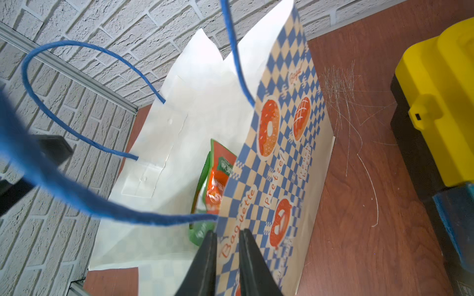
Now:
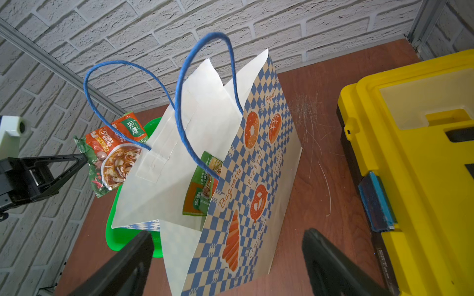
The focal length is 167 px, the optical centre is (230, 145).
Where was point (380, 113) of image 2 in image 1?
out of view
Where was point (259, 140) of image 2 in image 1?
[280, 140]
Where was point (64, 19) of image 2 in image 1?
[55, 10]
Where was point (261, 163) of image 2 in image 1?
[284, 171]
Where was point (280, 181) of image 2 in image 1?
[308, 187]
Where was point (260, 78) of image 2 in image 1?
[280, 44]
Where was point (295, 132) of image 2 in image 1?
[327, 119]
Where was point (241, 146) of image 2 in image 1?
[254, 157]
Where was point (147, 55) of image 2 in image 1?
[146, 41]
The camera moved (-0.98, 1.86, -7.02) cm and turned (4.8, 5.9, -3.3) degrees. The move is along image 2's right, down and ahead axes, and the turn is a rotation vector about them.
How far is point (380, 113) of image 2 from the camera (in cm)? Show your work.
In image 1: out of view, so can't triangulate
Depth by eye ~ 22.5 cm
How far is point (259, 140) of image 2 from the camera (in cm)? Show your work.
In image 1: (280, 140)
Lens distortion: small
Corrected for the turn = (280, 140) rotated by (-4.8, -5.9, 3.3) degrees = (262, 156)
Shift in y = 156 - 140 = 16 px
Pixels from centre = 156 - 145 = 11 px
Depth = (focal length * move down - pixels from centre * move ahead) / shift = (167 * 1.86 - 11 * (-7.02)) / 16 = (310.62 - (-77.22)) / 16 = 387.84 / 16 = 24.2 cm
